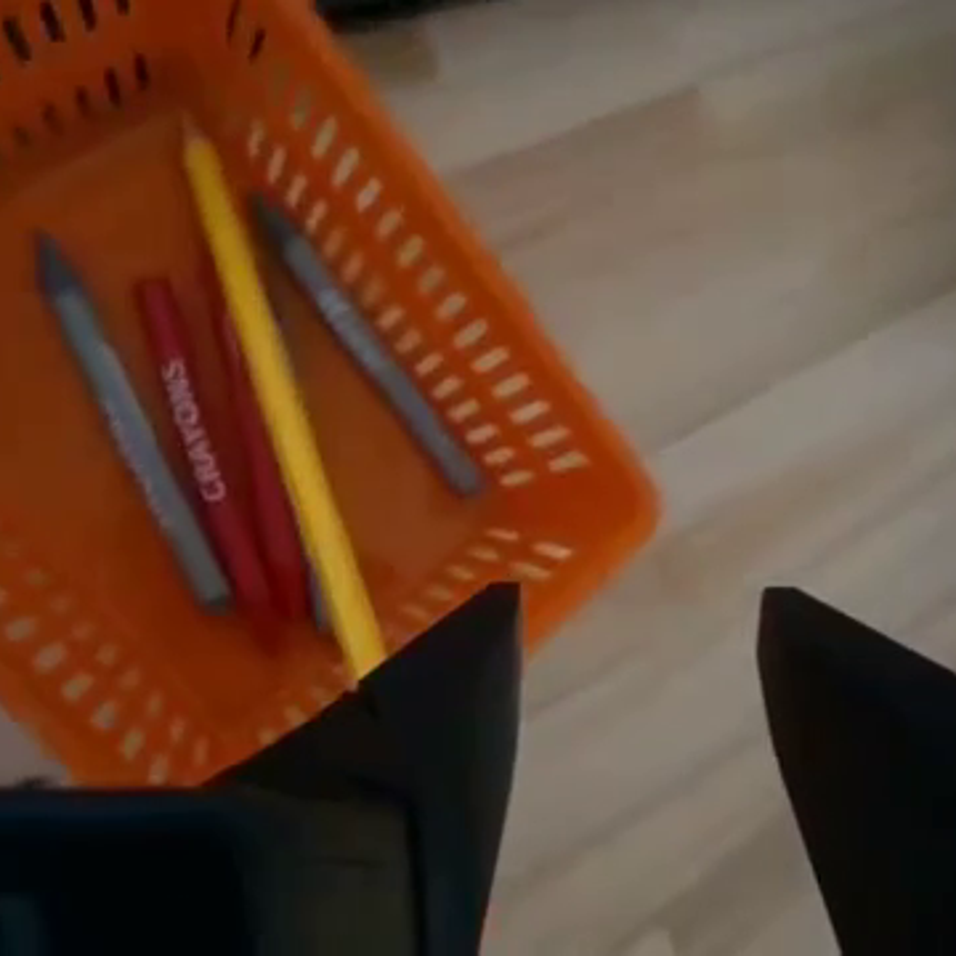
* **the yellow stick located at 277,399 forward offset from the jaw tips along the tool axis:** 8.9 cm.
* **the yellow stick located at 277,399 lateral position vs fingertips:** 7.7 cm left.
